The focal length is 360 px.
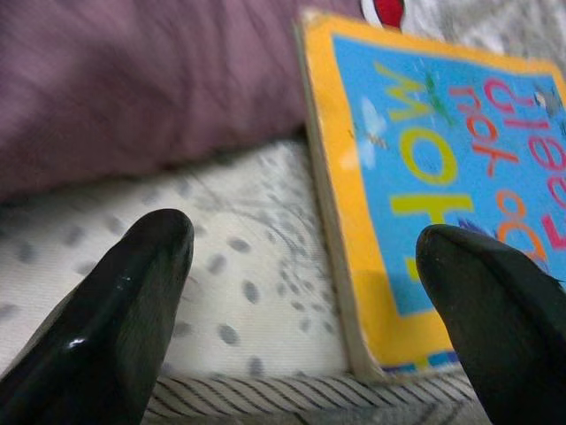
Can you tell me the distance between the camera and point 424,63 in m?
0.177

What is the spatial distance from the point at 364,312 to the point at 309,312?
0.020 m

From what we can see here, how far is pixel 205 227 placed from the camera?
0.444 feet

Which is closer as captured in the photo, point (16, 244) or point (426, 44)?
point (16, 244)

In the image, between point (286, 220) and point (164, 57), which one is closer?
point (164, 57)

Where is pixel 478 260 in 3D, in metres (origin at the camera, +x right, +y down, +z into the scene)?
(0.039, 0.010, 0.073)

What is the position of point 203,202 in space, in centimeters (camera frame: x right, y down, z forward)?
(-3.2, -0.3, 14.0)

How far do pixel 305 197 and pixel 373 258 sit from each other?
1.52 inches

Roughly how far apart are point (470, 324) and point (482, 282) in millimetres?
12

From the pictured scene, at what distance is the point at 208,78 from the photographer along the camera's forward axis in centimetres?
11.5

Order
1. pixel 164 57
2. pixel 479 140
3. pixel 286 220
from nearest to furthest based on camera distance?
pixel 164 57
pixel 286 220
pixel 479 140

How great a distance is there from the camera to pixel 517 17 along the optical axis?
0.259 metres

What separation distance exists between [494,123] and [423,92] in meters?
0.043

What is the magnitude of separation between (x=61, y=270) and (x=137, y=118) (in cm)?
5.7

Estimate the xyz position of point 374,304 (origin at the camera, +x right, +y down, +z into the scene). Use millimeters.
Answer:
(30, 31, 121)

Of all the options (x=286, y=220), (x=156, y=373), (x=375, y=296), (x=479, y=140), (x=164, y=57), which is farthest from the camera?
(x=479, y=140)

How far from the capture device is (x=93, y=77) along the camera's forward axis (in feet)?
0.286

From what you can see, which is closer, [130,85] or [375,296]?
[130,85]

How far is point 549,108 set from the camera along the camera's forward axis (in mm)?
202

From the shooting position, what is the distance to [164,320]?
7.9 centimetres

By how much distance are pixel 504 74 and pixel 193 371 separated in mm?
217

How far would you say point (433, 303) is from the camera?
0.096 meters

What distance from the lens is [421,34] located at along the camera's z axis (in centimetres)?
22.4
